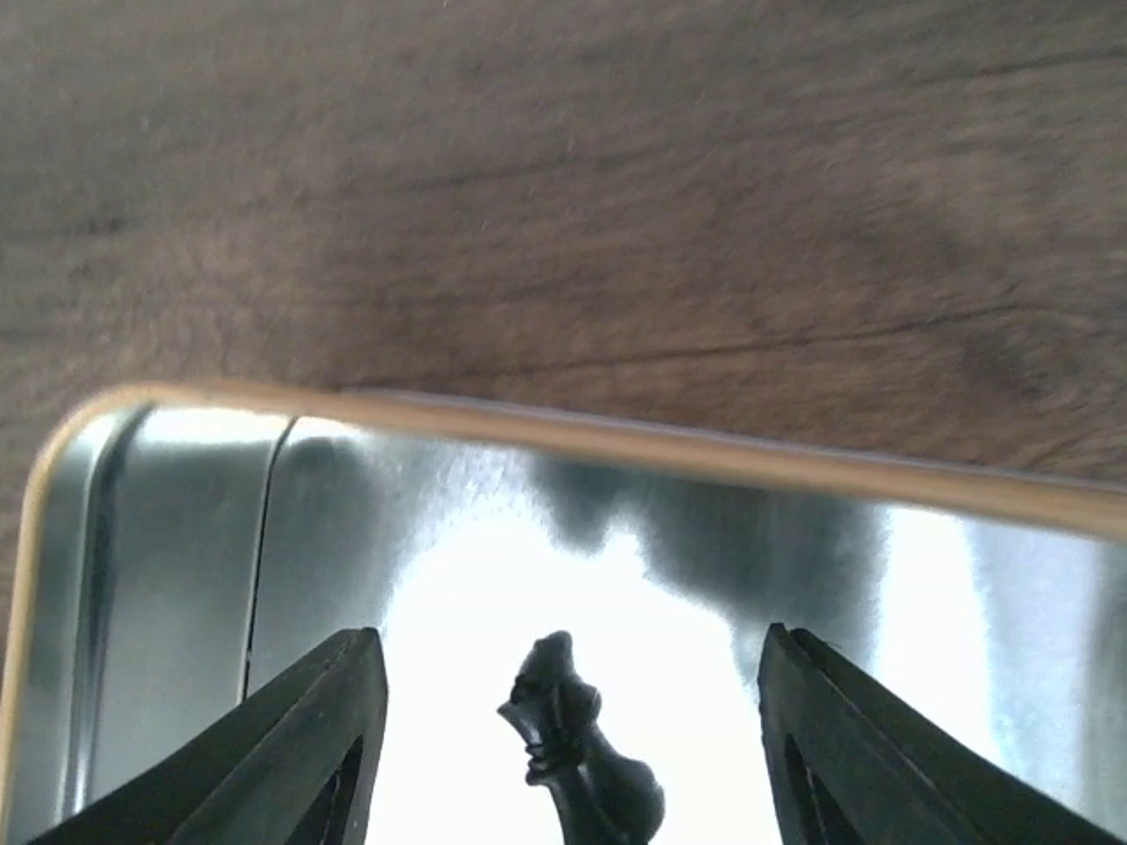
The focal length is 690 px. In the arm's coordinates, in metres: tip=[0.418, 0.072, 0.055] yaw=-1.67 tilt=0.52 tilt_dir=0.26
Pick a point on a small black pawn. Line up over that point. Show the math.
Small black pawn: pixel (608, 796)
Going straight down, the gripper lands at: (608, 613)
Error right in the picture: about 0.000 m
Error up in the picture: about -0.034 m
Picture right, in the arm's axes = (cos(yaw), sin(yaw)) = (cos(-1.67), sin(-1.67)) = (-0.099, -0.995)
Picture up, in the arm's axes = (-sin(yaw), cos(yaw)) = (0.995, -0.099)
Move = error right * picture right + error up * picture up = 0.000 * (-0.099, -0.995) + (-0.034) * (0.995, -0.099) = (-0.034, 0.003) m
Target = tip + move = (0.418, 0.072) + (-0.034, 0.003) = (0.384, 0.075) m
Distance to move = sqrt((-0.034)^2 + 0.003^2) = 0.034 m
Lined up before the move (within 0.02 m)? 0.034 >= 0.02, so no
